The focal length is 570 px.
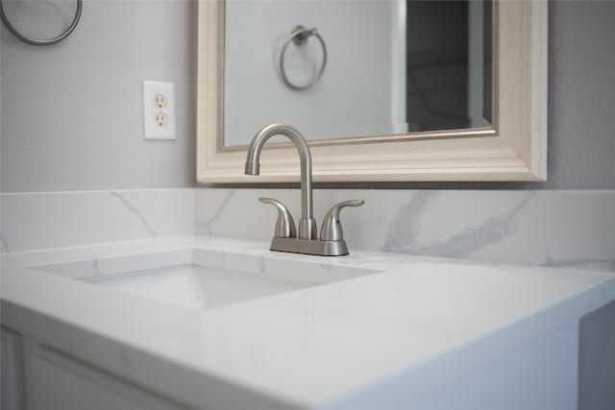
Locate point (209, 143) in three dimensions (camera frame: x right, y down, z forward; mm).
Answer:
(-214, -135, 1244)

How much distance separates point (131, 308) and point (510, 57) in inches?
24.0

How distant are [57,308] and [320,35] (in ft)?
2.47

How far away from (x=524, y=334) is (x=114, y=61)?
960 mm

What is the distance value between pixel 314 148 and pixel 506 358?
596 mm

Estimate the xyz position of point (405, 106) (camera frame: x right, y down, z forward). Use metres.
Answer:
(0.17, -0.17, 1.00)

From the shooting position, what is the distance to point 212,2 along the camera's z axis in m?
1.24

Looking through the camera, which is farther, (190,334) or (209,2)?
(209,2)

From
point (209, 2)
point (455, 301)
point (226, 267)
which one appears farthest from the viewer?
point (209, 2)

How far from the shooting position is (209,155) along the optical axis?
4.08ft

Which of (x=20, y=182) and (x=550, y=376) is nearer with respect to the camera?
(x=550, y=376)

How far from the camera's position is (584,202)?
75 cm

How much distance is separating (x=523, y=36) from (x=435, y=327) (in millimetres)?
492

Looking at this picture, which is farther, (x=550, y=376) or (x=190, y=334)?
(x=550, y=376)

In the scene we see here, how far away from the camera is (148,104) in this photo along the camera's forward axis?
1218 mm

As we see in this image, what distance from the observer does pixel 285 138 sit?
1.15 m

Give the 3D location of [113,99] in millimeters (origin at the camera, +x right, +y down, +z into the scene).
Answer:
(-395, -216, 1159)

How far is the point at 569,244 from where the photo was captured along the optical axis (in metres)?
0.77

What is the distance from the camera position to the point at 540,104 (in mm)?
785

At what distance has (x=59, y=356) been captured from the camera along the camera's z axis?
0.58m

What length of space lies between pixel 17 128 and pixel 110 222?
25 cm

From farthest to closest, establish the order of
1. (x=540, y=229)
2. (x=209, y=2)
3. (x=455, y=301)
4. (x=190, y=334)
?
(x=209, y=2)
(x=540, y=229)
(x=455, y=301)
(x=190, y=334)

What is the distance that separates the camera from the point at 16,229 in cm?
103
